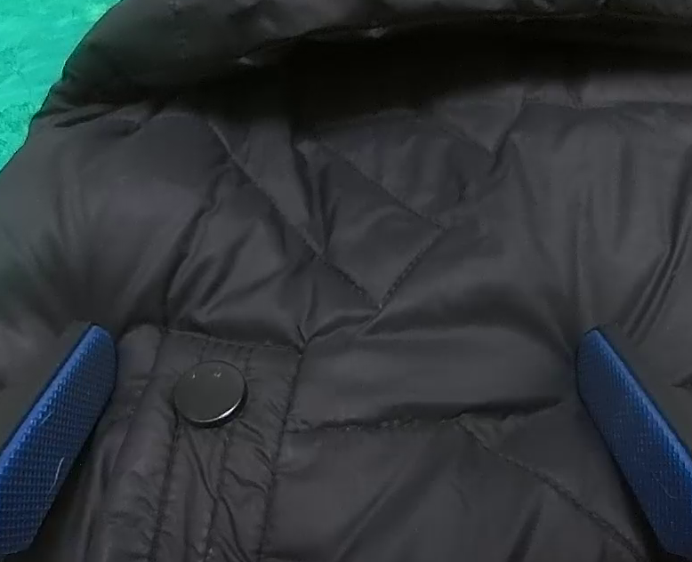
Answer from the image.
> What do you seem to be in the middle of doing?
Handling a padded garment
> What depth does the camera see the black snap button at (210, 392) at? Use inches.
4.2 inches.
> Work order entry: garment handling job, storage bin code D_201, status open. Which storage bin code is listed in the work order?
The storage bin code listed is D_201.
> Give an estimate of the distance between pixel (208, 373) and the black snap button at (210, 392). Use inches.
0.2 inches.
> Estimate how far from the lens pixel (675, 215) is. Use inches.
5.1 inches.
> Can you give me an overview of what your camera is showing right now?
A dark, puffy quilted piece with stitched seams fills most of the view, with a round fastener on a placket at the lower left. Your two blue textured gripper fingers come in from the left and right edges. A patch of green surface shows in the top left corner.
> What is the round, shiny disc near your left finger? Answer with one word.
Button
